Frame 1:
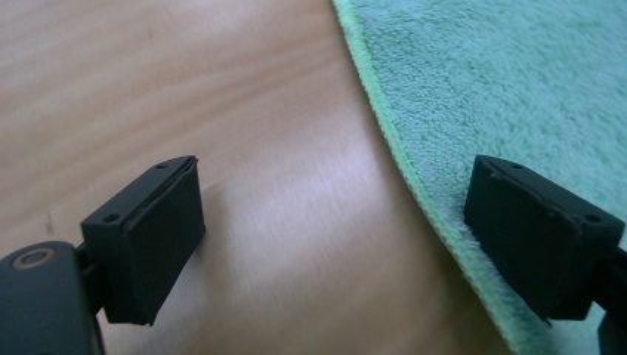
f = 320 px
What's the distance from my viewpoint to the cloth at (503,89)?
Approximately 4.2 inches
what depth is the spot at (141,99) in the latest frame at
Approximately 4.6 inches
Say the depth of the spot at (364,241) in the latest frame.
Approximately 3.9 inches
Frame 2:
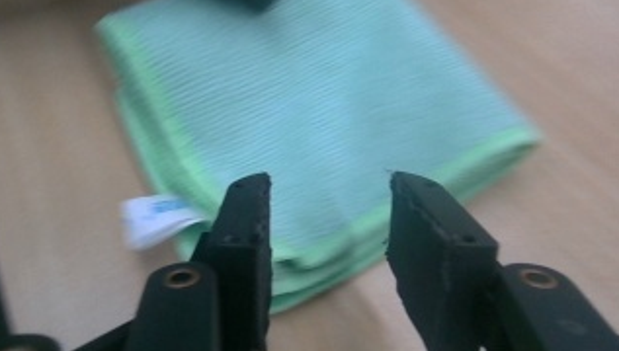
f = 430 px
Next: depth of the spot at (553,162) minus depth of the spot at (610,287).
Approximately 0.9 inches
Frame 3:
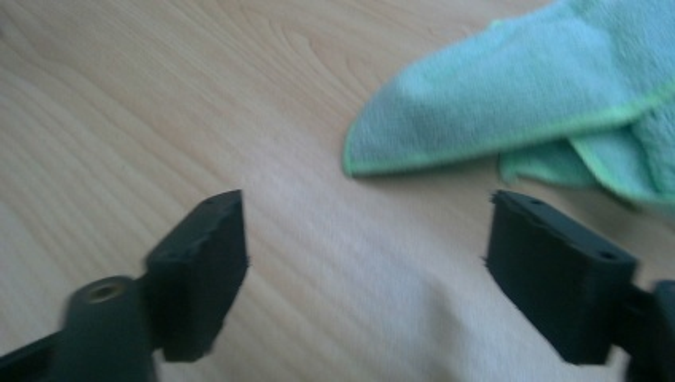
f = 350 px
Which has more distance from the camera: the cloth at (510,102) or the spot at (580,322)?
The cloth at (510,102)
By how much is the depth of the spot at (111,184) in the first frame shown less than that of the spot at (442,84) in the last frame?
1.6 inches
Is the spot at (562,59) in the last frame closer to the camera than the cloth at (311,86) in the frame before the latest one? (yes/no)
Yes
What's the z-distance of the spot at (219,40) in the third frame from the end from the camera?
Approximately 5.0 inches
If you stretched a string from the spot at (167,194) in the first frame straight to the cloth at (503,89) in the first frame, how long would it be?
Approximately 4.2 inches
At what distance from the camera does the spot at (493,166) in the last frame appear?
Approximately 6.5 inches
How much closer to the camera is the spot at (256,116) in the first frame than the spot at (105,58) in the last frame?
4.2 inches
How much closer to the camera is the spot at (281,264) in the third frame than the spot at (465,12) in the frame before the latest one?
2.3 inches
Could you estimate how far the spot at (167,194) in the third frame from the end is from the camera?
Approximately 2.8 inches
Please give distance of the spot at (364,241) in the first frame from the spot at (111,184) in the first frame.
Approximately 3.4 inches
